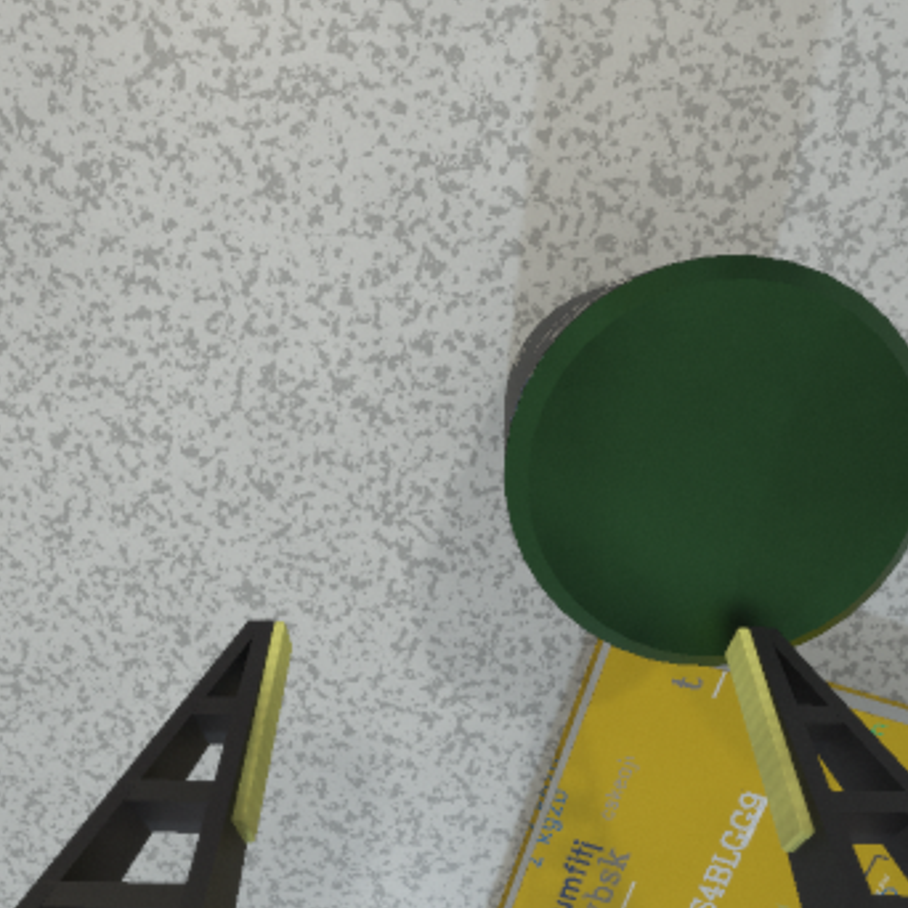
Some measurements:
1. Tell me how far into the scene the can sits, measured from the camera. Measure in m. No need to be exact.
Roughly 0.12 meters.
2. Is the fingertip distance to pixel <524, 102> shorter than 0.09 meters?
No.
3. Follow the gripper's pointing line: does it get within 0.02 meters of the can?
No.
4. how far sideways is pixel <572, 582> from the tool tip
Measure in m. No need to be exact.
Right by 0.01 meters.
